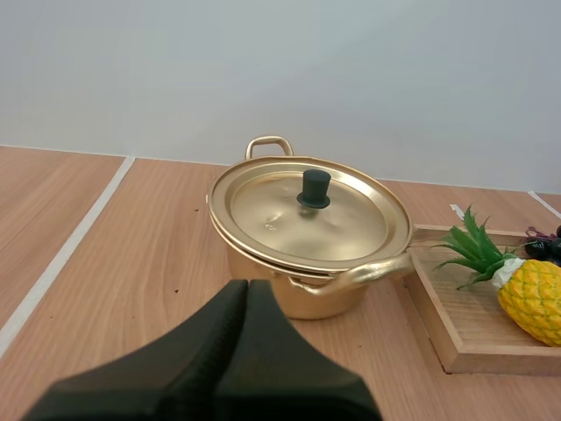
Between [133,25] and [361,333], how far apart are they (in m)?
0.399

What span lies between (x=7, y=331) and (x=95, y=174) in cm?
23.0

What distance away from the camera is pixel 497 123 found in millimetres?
476

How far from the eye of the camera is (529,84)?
447 millimetres

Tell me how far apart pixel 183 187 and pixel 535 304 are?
1.219ft

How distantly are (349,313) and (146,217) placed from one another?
0.229 metres

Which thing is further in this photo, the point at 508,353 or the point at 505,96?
the point at 505,96

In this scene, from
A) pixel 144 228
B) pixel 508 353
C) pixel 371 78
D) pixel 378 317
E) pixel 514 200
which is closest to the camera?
pixel 508 353

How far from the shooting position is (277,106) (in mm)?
445

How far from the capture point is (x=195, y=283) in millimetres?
296

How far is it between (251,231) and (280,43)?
258mm

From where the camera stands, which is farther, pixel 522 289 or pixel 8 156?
pixel 8 156

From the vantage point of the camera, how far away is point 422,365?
25.7 centimetres

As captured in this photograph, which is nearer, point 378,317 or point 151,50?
point 378,317

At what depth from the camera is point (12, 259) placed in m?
0.293

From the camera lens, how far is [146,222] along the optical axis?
359 millimetres

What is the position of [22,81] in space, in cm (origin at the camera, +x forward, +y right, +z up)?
(40.9, -31.7, 15.0)

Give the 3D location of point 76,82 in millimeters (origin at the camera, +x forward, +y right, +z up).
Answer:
(413, -254, 151)

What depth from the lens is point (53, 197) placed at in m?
0.373

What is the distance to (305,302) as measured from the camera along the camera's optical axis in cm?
25.4

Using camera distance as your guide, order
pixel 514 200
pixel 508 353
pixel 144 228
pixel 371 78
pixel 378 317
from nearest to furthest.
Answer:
pixel 508 353, pixel 378 317, pixel 144 228, pixel 371 78, pixel 514 200

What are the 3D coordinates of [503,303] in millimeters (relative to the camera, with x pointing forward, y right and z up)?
(285, 184, -82)

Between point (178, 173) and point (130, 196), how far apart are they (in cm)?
7.7
